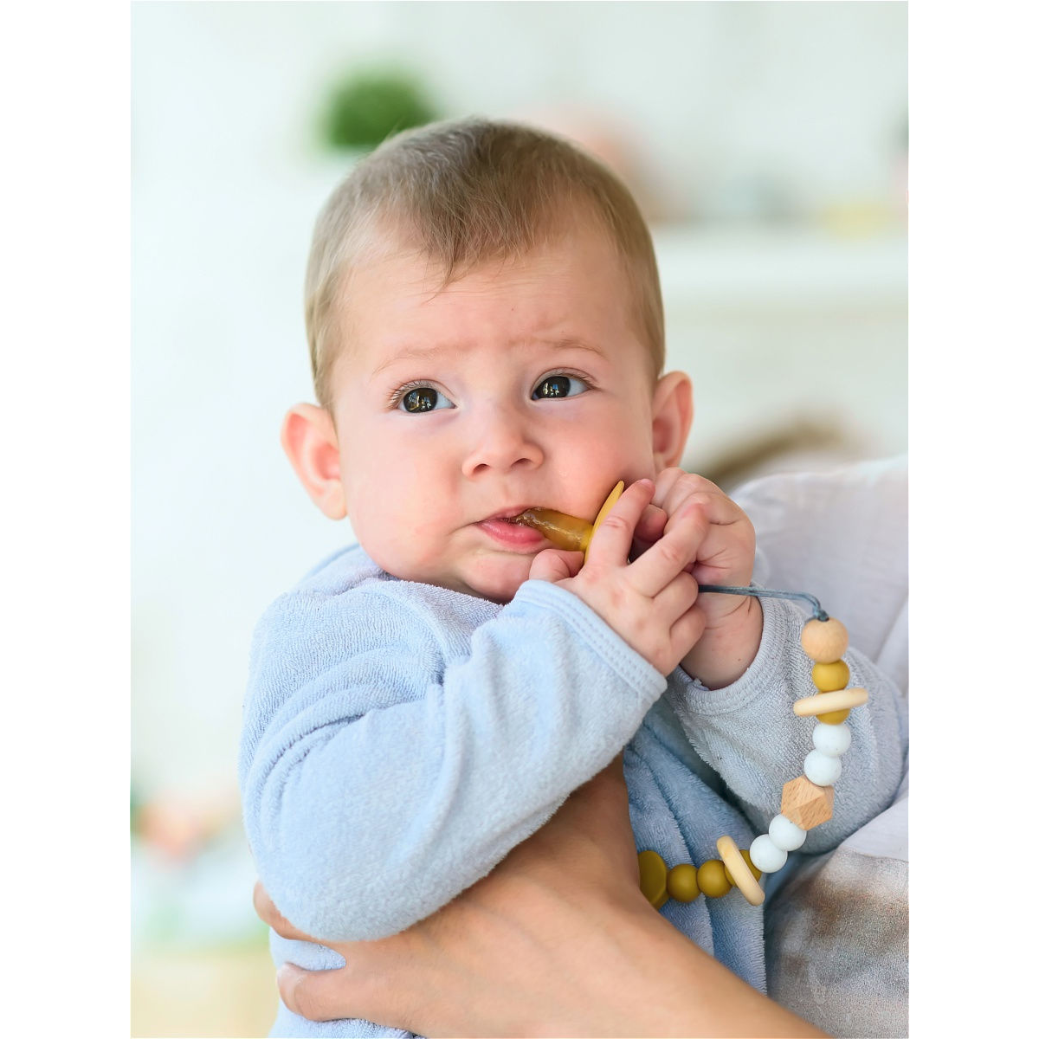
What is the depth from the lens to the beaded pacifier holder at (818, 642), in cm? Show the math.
Edges: (619, 480), (762, 903)
Real size across the line of sight ≈ 15.2 cm
Size in the image = √((762 - 619)² + (903 - 480)²) = 447 px
Focal length ≈ 2900 px
Distance = focal length × real size / size in the image = 2900 × 15.2 / 447 = 98.6 cm
